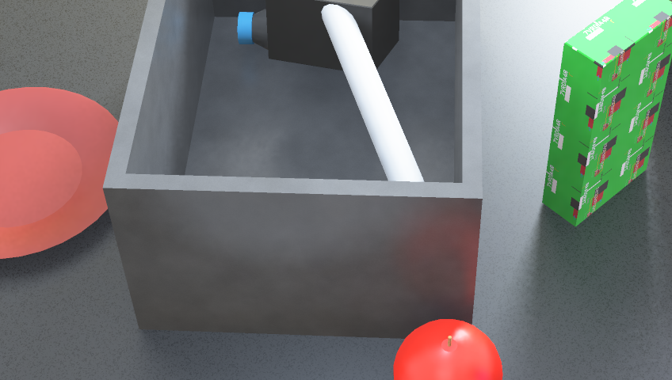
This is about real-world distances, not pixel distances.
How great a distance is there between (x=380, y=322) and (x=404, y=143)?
0.138 meters

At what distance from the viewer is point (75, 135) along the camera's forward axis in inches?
44.93

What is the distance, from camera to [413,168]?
96.9cm

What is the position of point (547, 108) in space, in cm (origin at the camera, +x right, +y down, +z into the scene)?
(19.0, -7.4, 115.5)

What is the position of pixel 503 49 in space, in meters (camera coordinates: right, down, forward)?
(0.158, -0.132, 1.207)

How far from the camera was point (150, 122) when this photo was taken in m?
0.965

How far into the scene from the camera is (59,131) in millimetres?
1148

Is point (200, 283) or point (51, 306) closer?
point (200, 283)

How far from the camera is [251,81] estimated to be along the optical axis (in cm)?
118.5

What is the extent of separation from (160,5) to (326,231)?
9.50 inches

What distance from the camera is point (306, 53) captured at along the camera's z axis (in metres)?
1.096

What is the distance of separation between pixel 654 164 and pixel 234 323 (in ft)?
1.284

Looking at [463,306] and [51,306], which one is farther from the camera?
[51,306]

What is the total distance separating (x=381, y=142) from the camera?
986 mm

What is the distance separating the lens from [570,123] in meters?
0.991

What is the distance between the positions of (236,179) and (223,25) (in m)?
0.387

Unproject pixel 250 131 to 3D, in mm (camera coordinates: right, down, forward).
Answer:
(-76, -52, 1143)

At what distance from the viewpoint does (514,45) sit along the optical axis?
3.970 ft

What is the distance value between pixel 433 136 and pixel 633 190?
0.178m

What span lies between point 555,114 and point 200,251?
0.297 m
